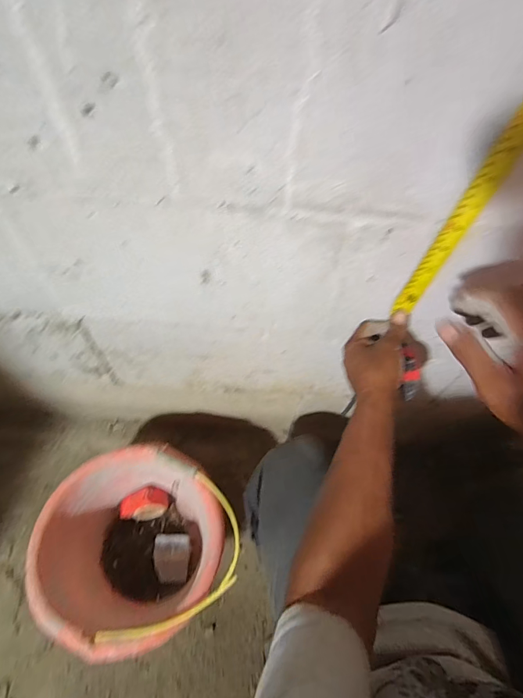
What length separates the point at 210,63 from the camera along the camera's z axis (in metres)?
0.243

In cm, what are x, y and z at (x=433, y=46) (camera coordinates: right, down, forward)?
(10.9, -19.1, 22.5)

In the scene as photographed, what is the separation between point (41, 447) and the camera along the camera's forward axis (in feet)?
2.718

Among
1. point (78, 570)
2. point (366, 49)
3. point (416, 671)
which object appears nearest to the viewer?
point (366, 49)

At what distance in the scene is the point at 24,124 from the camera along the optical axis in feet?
0.929

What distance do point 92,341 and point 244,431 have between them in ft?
1.340

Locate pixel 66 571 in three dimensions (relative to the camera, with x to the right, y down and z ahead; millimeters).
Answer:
(-311, 354, 567)

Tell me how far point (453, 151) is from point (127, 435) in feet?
2.708

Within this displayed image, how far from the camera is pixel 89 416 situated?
0.829m

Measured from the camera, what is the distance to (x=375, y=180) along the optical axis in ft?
1.004

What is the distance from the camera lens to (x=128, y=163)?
1.016 feet

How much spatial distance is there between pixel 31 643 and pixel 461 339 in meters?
0.850

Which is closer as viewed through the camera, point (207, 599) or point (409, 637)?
point (409, 637)

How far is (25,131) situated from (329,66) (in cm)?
24.2

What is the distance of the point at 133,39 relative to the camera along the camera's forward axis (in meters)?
0.233

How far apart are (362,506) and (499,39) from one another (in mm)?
360

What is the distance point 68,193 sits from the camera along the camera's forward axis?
0.337 metres

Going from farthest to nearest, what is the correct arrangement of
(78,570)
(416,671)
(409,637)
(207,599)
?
(78,570) > (207,599) > (409,637) > (416,671)

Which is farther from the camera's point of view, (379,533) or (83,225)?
(83,225)

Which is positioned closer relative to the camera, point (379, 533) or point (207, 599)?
point (379, 533)

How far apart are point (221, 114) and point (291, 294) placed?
21.6cm

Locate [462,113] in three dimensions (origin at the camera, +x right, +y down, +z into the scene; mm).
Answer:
(144, -168, 254)

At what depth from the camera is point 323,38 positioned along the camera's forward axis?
0.227 meters
